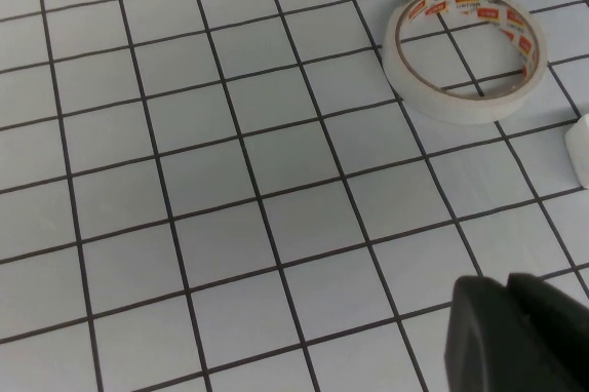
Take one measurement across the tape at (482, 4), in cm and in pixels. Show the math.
Physical size ≈ 9.6 cm
Edges: (385, 38), (544, 70)
Apparent size = √((544 - 385)² + (70 - 38)²) = 162 px
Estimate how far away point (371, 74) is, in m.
0.401
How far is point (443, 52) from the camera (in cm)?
41.0
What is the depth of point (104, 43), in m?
0.412
